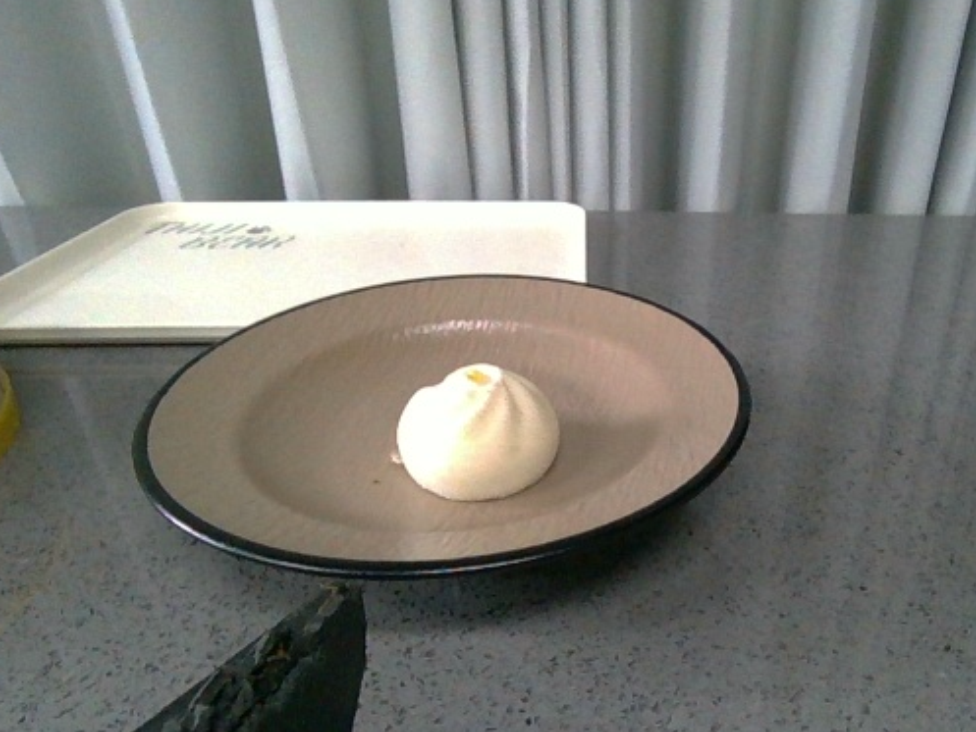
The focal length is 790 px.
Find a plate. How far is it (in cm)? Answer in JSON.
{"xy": [262, 446], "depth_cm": 30.0}
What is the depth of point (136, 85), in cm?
65.1
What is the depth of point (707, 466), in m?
0.251
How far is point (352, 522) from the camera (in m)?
0.277
